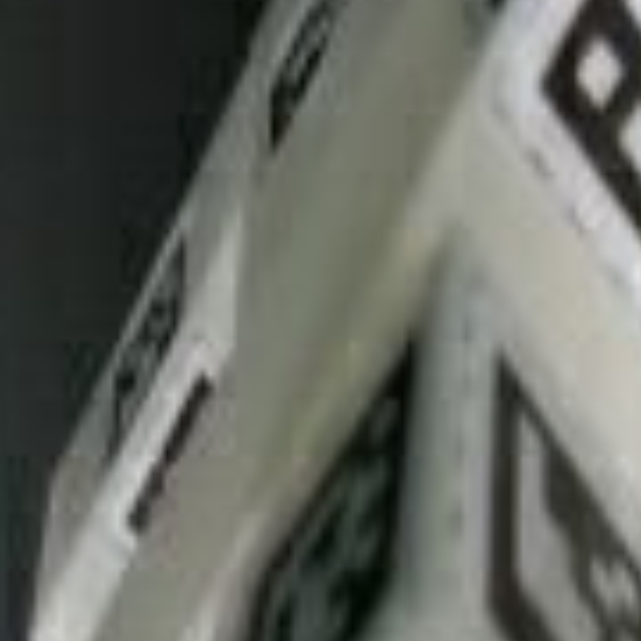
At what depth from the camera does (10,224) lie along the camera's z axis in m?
0.198

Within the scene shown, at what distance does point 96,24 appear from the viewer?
191 millimetres

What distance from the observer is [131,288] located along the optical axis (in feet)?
0.660

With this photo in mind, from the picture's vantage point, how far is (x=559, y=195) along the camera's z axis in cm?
9.5

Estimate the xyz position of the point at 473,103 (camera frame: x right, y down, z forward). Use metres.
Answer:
(0.013, -0.010, 0.093)

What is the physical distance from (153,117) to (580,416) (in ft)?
0.373

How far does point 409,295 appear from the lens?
95 mm

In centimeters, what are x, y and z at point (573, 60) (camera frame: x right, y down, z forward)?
(2.1, -1.2, 9.2)

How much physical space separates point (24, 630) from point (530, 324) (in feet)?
0.473

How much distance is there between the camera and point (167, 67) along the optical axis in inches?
7.58

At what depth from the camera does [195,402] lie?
17.0 cm

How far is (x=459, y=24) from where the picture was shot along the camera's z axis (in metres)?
0.101

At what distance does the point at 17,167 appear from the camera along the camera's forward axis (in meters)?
0.196

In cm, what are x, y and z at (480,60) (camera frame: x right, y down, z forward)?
(1.3, -1.2, 9.3)

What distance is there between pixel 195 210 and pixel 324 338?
86 millimetres
